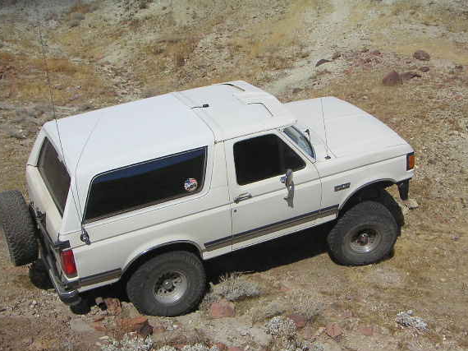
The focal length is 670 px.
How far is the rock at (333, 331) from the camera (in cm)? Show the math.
Edges: (325, 331), (342, 331)
True size ≈ 18.6 cm
Size in pixels = 342 − 325 = 17 px
Distance from the camera = focal length × true size / size in pixels = 670 × 18.6 / 17 = 733.1 cm
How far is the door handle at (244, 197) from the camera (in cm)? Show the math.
Edges: (233, 201), (251, 194)
True size ≈ 21.2 cm
Size in pixels = √((251 − 233)² + (201 − 194)²) = 19 px
Distance from the camera = focal length × true size / size in pixels = 670 × 21.2 / 19 = 747.6 cm
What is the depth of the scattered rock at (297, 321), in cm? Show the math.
Edges: (293, 313), (303, 327)
True size ≈ 19.7 cm
Size in pixels = √((303 − 293)² + (327 − 313)²) = 17 px
Distance from the camera = focal length × true size / size in pixels = 670 × 19.7 / 17 = 776.4 cm
